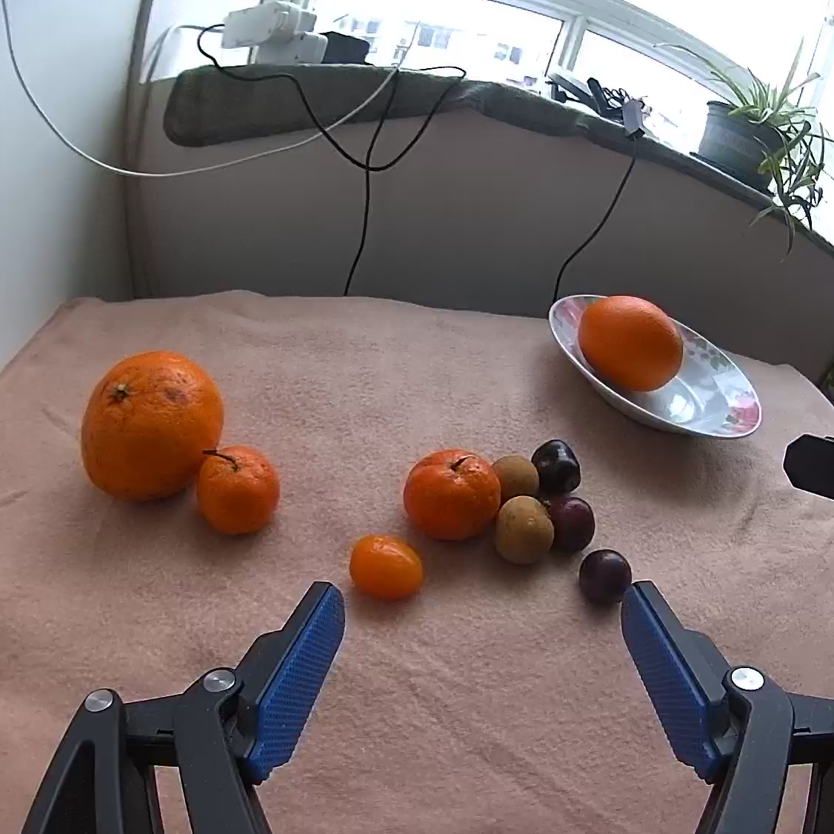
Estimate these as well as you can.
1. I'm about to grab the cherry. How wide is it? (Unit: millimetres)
~23 millimeters
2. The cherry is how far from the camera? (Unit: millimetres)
~183 millimeters
